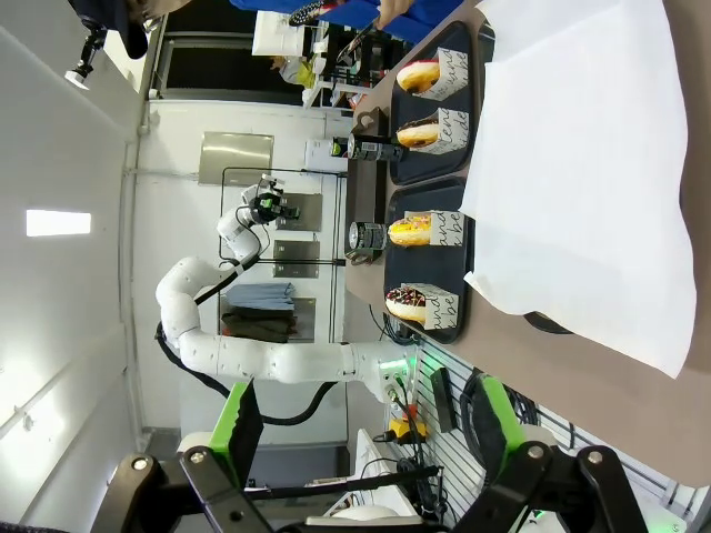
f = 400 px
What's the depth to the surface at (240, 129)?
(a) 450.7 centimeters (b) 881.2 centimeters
a
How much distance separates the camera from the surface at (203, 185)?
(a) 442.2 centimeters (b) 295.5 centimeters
a
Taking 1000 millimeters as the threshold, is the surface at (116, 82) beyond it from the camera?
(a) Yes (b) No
a
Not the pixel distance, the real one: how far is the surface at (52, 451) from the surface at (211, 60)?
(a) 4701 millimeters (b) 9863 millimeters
a
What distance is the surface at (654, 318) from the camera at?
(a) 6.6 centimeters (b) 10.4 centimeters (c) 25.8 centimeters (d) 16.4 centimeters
c
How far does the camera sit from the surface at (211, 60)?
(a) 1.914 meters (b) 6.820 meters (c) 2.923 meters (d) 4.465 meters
d
